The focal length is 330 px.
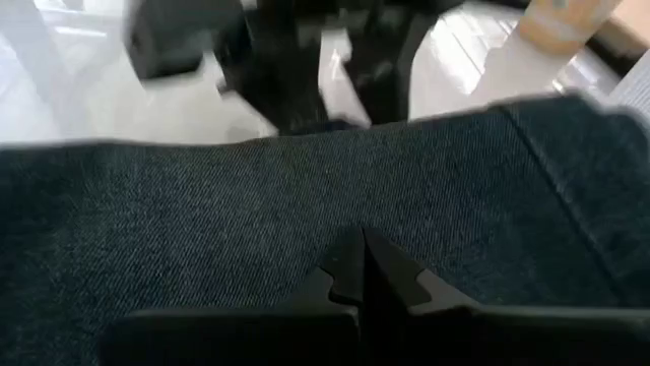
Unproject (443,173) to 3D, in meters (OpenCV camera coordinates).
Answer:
(0.048, -0.005, 0.133)

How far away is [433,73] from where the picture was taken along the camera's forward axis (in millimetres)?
334

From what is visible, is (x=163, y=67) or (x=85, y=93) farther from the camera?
(x=85, y=93)

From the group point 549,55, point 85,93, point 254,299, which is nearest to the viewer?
point 254,299

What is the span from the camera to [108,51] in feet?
0.820

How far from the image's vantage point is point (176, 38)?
120mm

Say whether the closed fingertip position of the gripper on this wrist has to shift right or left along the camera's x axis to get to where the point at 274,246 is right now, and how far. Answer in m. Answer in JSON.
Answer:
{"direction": "left", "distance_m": 0.028}

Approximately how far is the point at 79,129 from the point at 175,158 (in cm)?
11.9

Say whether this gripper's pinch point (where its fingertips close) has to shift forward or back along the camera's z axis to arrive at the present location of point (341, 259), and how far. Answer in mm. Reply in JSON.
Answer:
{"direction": "back", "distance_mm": 31}

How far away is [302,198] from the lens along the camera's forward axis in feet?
0.399

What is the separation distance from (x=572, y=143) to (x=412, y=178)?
0.257 feet

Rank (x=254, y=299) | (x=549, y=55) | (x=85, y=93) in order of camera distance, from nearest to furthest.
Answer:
(x=254, y=299)
(x=85, y=93)
(x=549, y=55)

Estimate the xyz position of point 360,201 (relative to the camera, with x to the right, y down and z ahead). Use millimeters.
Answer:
(13, 6, 123)

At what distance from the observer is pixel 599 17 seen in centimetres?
36.4

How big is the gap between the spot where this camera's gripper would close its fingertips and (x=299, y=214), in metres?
0.024

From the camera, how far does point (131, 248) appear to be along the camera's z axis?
0.109m

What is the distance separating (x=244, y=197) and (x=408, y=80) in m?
0.130

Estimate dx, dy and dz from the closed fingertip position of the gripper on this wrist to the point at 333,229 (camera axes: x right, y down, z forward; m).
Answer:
(-0.008, -0.003, 0.008)

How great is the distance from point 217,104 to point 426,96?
0.611 feet

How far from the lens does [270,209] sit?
119 mm

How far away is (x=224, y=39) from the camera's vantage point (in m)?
0.137

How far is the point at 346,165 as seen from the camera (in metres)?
0.130

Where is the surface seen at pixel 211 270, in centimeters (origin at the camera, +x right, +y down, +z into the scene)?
(-3.7, 2.8, 10.7)

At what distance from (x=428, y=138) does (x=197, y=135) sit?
0.154 meters

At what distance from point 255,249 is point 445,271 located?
6.6 centimetres

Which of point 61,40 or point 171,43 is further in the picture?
point 61,40

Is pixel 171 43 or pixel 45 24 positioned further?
pixel 45 24
